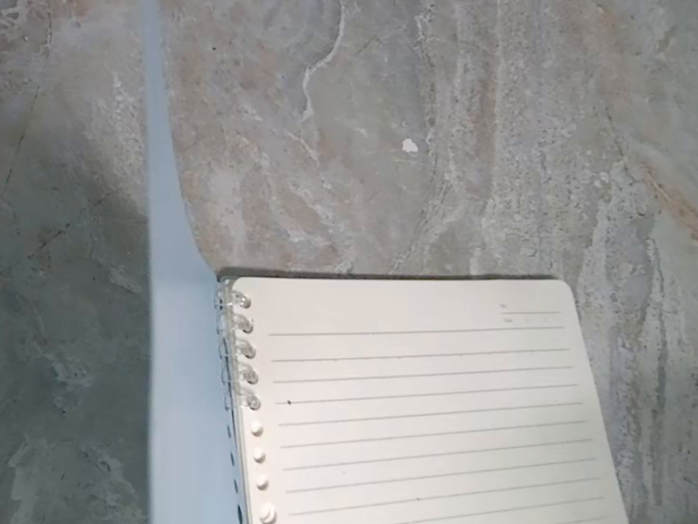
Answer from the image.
Q: Which is nearer to us in this shot, pixel <663, 432> or pixel <144, 124>? Return JSON.
A: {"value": "pixel <144, 124>"}
Q: What's the camera depth reading for pixel <5, 144> (centimetres)? Return JSON.
A: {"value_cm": 22.1}
Q: Need depth of pixel <469, 202> from the camera. Measure in centimetres. Return JSON.
A: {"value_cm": 33.3}
Q: Going by depth from the camera, is pixel <349, 523> the nearer one relative to pixel <550, 84>? Return JSON.
A: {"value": true}
